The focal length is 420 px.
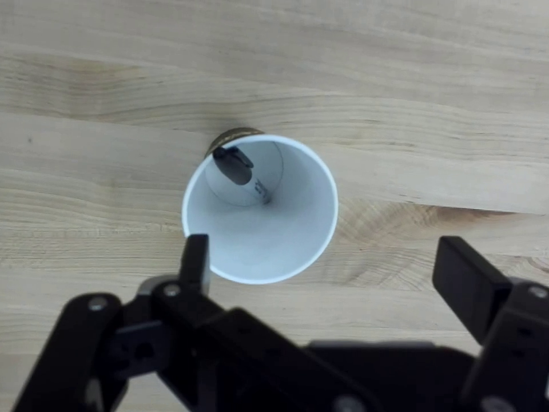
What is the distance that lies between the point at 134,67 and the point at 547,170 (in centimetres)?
35.6

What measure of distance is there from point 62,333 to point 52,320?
11.85 inches

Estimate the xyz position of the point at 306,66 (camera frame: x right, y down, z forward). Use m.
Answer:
(0.023, -0.104, 0.316)

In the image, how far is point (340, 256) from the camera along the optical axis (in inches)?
14.86

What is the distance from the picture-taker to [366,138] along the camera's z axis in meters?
0.344

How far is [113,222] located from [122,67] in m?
0.119

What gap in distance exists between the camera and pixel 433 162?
0.362 meters

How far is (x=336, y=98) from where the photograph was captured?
1.078 feet

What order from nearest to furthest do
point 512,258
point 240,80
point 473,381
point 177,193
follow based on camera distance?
1. point 473,381
2. point 240,80
3. point 177,193
4. point 512,258

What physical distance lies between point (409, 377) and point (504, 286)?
5.9 cm

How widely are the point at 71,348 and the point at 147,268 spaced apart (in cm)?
26.8

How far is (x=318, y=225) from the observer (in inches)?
10.07

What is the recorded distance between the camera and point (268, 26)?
30.2 centimetres

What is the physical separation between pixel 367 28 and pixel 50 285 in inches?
12.70

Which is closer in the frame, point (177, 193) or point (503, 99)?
point (177, 193)

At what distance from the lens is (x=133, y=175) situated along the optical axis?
0.320 metres

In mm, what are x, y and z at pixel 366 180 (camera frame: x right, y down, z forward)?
(76, -21, 357)

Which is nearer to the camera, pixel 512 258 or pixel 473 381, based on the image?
pixel 473 381

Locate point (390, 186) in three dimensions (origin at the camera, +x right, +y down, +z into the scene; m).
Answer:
(0.098, -0.017, 0.362)

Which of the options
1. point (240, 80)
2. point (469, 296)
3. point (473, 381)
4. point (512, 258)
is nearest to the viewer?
point (473, 381)

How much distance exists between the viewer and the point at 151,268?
349 mm

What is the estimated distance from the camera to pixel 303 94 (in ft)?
1.058

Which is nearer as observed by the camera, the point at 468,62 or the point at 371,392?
the point at 371,392
